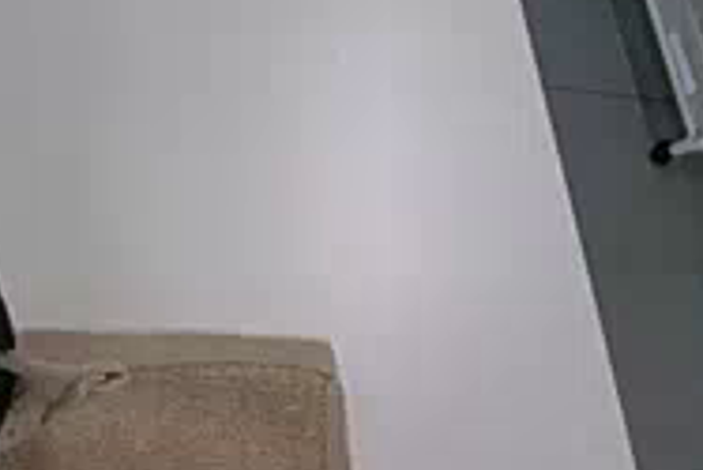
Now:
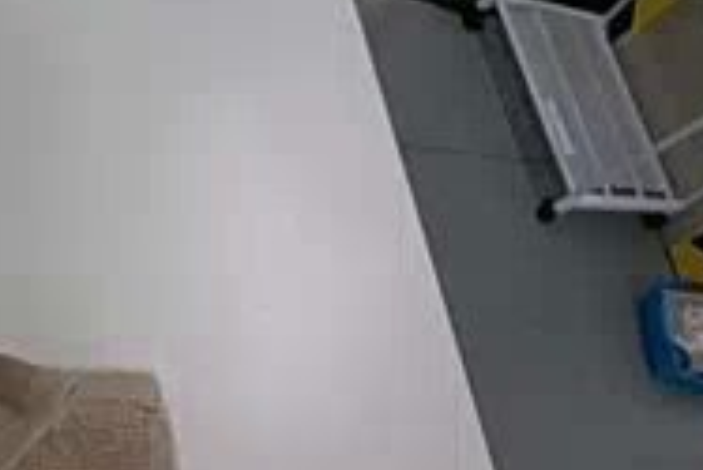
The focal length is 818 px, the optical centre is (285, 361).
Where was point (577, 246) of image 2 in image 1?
[691, 191]
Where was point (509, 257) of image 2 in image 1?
[619, 201]
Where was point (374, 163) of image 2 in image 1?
[530, 150]
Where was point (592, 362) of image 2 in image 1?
[698, 313]
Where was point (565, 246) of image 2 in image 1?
[679, 191]
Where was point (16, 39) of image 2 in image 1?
[208, 37]
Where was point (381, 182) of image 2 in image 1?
[537, 169]
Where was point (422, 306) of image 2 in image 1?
[572, 294]
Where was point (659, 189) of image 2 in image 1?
out of view
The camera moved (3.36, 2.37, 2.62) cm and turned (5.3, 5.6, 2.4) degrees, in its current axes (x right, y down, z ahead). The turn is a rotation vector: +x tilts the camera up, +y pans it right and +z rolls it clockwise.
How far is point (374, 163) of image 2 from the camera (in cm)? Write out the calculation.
Match in image 1: (530, 150)
Lens distortion: small
Without the rotation = (530, 150) rotated by (-5.3, -5.6, -2.4) degrees = (434, 225)
Shift in y = 225 − 163 = 62 px
Pixels from centre = 225 − 361 = -136 px
Depth = (focal length × move down − pixels from centre × move ahead) ÷ shift = (818 × 2.37 − (-136) × 2.62) ÷ 62 = (1938.66 − (-356.32)) ÷ 62 = 2294.98 ÷ 62 = 37.0 cm
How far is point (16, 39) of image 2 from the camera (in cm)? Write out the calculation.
Match in image 1: (208, 37)
Lens distortion: small
Without the rotation = (208, 37) rotated by (-5.3, -5.6, -2.4) degrees = (118, 123)
Shift in x = 118 − 16 = 102 px
Pixels from centre = 118 − 285 = -167 px
Depth = (focal length × move right − pixels from centre × move ahead) ÷ shift = (818 × 3.36 − (-167) × 2.62) ÷ 102 = (2748.48 − (-437.54)) ÷ 102 = 3186.02 ÷ 102 = 31.2 cm
